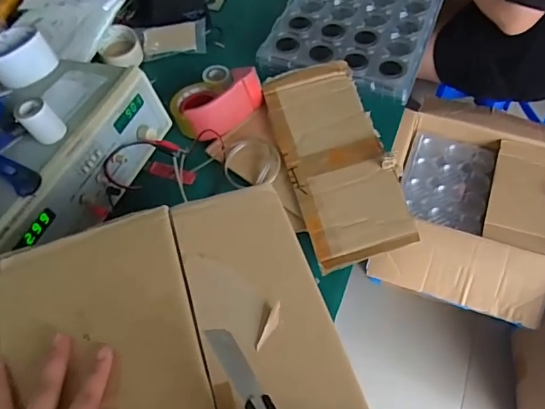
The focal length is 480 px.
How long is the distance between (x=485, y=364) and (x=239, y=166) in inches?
35.46

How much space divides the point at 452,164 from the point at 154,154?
0.771 meters

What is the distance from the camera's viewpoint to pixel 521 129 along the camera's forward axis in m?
1.187

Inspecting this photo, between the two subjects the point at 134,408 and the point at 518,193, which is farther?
the point at 518,193

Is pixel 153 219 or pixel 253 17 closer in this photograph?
pixel 153 219

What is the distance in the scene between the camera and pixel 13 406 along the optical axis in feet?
1.320

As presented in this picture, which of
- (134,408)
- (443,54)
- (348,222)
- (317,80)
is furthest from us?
(443,54)

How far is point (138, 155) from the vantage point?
2.463ft

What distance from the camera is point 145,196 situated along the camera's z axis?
0.758 meters

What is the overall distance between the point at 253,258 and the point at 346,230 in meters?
0.277

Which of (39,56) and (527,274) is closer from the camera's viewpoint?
(39,56)

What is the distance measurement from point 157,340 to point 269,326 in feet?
0.322

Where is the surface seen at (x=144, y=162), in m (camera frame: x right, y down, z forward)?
(-0.196, -0.066, 0.775)

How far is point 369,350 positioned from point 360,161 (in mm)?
678

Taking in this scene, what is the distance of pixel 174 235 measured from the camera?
482mm

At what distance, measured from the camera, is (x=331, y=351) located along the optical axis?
428mm

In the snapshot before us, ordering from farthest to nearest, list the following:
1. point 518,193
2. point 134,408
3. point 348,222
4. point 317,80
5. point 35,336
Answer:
point 518,193
point 317,80
point 348,222
point 35,336
point 134,408

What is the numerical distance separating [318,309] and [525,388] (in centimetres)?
95.9

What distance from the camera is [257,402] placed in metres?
0.358

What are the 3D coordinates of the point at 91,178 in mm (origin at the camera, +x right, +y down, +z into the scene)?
(-244, -35, 687)

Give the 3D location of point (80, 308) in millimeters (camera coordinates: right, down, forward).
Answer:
(-170, 93, 452)

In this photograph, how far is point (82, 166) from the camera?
26.47 inches

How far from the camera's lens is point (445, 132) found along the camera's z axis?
1.219 m
